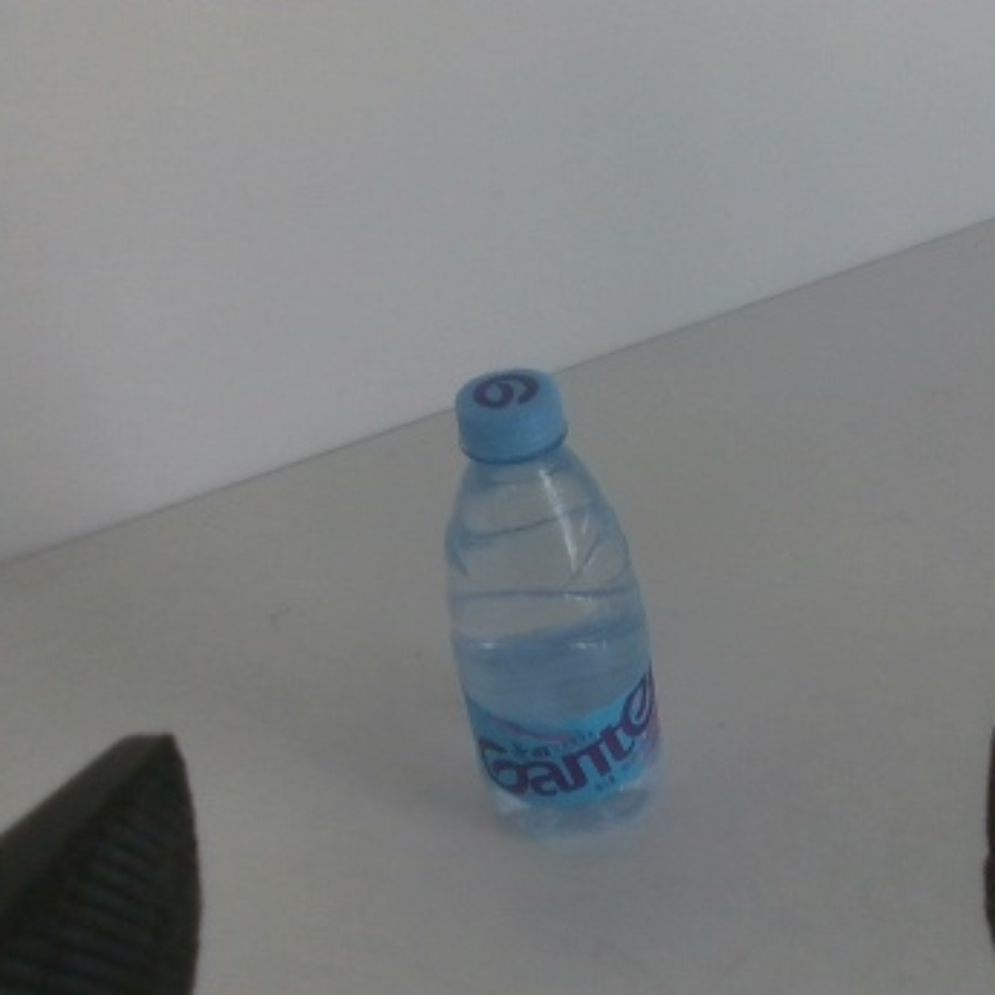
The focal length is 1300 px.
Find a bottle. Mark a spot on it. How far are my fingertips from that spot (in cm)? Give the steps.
Where the fingertips would meet: pixel (617, 794), depth ≈ 11.9 cm
Bottle: pixel (552, 650), depth ≈ 41.5 cm
Forward = object depth − fingertip depth = 41.5 − 11.9 = 29.6 cm
Right of the fingertips ≈ -1.1 cm
Down from the fingertips ≈ 2.5 cm
Distance = √(forward² + right² + down²) = √(29.6² + (-1.1)² + 2.5²) = 29.7 cm
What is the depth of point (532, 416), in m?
0.388
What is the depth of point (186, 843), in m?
0.113
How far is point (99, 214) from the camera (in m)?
0.580
